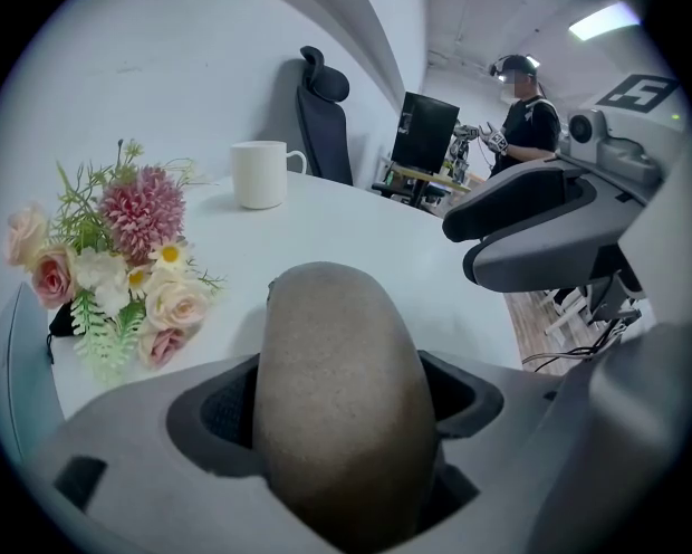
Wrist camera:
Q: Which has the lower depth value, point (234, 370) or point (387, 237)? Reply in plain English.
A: Of point (234, 370) and point (387, 237), the camera is closer to point (234, 370).
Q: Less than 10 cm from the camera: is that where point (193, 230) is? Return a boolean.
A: false
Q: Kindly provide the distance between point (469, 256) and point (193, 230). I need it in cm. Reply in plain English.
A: Measured in 3D, the distance from point (469, 256) to point (193, 230) is 28.3 cm.
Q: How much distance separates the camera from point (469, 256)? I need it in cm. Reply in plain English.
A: From the lens, point (469, 256) is about 6.7 cm away.
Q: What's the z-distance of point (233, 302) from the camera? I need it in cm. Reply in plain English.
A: The range from the camera to point (233, 302) is 12.2 cm.
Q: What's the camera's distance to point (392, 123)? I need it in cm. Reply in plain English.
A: The range from the camera to point (392, 123) is 186.6 cm.
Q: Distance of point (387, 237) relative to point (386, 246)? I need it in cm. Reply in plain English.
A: From point (386, 246) to point (387, 237) it is 2.4 cm.
